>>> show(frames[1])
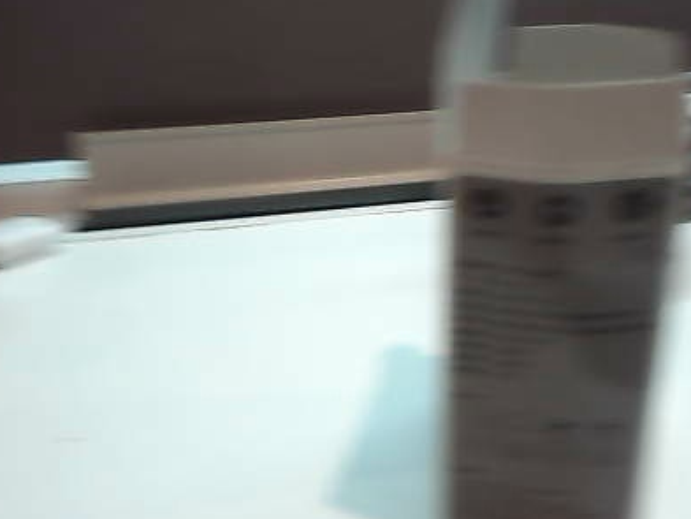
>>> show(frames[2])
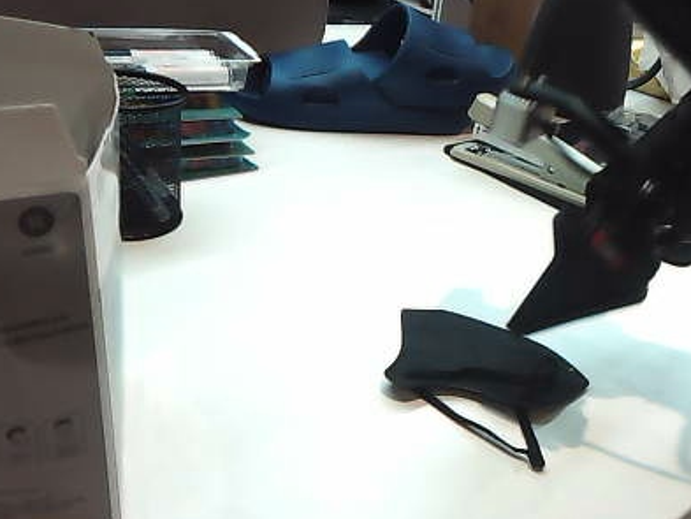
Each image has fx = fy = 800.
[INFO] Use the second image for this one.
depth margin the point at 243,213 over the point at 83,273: 35.9 centimetres
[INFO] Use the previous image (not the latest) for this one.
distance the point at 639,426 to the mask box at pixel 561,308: 5.6 centimetres
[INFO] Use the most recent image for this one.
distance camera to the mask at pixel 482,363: 48.1 centimetres
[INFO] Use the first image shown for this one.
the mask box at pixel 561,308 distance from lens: 26.1 centimetres
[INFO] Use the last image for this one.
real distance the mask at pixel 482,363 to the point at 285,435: 13.4 centimetres
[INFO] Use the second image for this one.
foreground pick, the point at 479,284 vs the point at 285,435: the point at 285,435
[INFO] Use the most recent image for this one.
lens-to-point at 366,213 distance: 67.0 centimetres
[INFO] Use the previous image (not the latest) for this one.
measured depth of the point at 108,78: 72.8 centimetres
